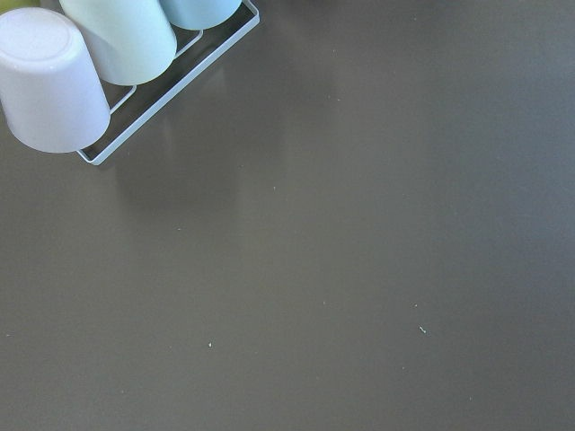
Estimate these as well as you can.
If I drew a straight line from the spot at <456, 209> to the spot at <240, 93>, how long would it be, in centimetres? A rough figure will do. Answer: 25
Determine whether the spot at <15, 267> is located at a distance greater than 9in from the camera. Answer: Yes
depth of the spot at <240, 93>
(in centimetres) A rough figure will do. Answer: 43
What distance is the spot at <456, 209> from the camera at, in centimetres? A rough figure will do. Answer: 42
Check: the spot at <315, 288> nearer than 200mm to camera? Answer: No
